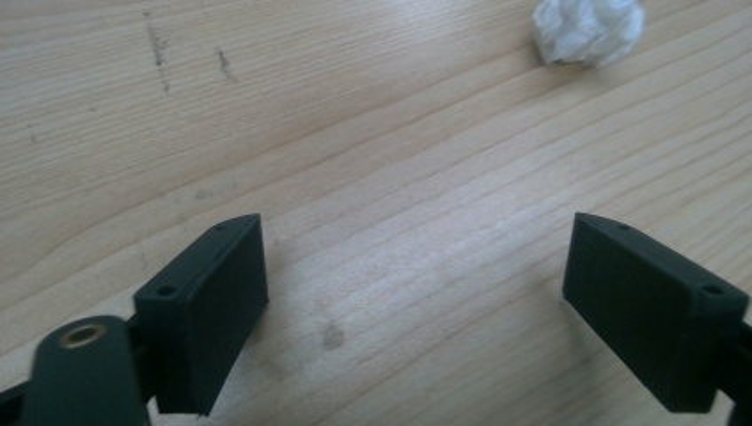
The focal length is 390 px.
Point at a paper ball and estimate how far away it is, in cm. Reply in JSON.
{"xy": [589, 31], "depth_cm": 12.0}
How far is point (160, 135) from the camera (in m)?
0.131
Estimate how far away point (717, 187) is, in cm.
12.8
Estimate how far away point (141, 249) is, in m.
0.115
